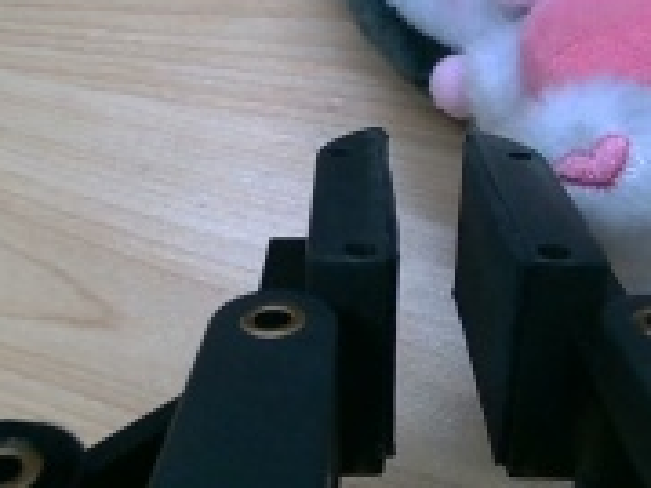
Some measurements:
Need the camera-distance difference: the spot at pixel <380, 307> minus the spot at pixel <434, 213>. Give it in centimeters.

About -6.9 cm.

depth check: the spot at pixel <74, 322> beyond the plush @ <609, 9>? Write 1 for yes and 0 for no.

1

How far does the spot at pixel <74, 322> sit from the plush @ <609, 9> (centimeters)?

About 10.6 cm.

